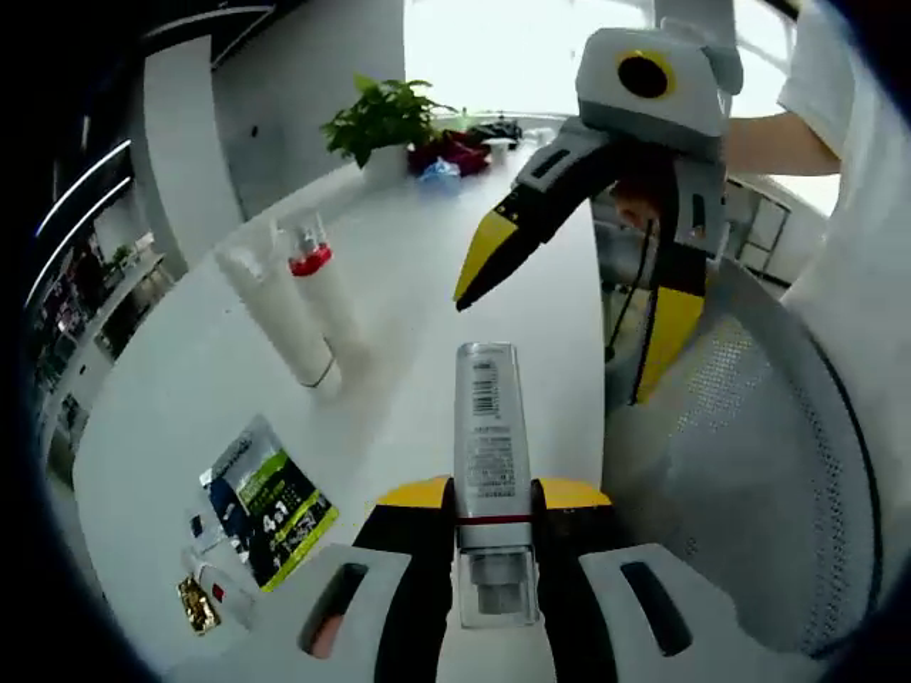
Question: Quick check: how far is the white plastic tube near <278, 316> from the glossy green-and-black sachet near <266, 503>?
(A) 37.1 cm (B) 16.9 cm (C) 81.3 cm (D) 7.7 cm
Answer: (B)

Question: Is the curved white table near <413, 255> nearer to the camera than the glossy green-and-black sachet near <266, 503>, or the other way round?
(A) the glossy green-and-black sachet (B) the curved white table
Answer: (A)

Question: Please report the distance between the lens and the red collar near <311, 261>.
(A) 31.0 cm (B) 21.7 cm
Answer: (B)

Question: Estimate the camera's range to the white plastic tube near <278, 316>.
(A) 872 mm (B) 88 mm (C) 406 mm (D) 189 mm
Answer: (D)

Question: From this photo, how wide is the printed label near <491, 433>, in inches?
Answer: 0.6 in

